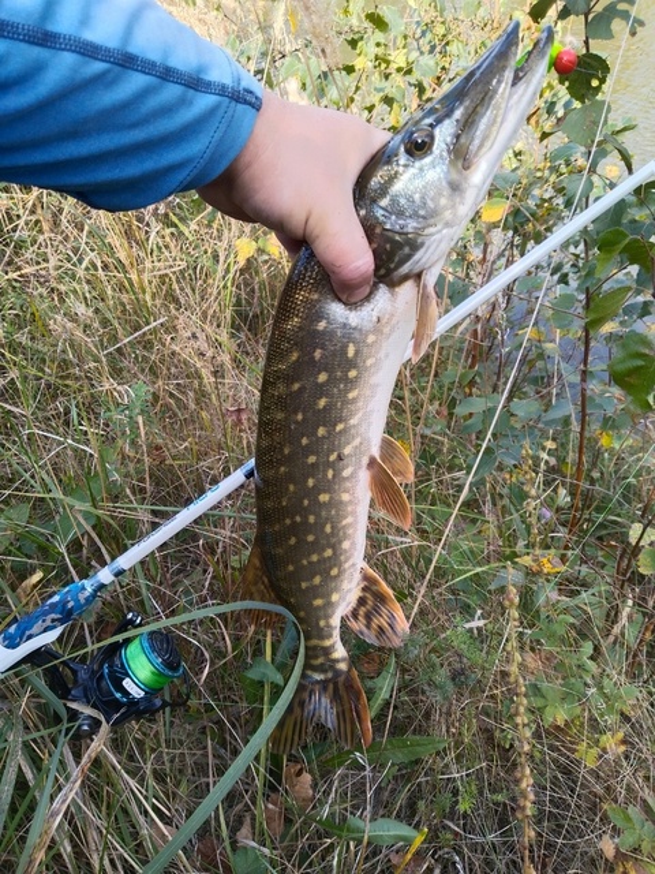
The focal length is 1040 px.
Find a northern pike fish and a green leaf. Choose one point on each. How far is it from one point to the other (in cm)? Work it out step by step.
Northern pike fish: pixel (359, 384), depth ~ 75.1 cm
Green leaf: pixel (390, 751), depth ~ 82.9 cm
Difference across the image ~ 29.0 cm
Depth difference = 82.9 - 75.1 = 7.8 cm
Total distance = sqrt(difference across the image**2 + depth difference**2) = sqrt(29.0**2 + 7.8**2) = 30.0 cm
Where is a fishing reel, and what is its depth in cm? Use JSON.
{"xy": [118, 678], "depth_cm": 75.3}
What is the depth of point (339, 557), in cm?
80.5
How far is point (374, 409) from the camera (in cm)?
76.9
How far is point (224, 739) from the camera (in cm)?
86.5
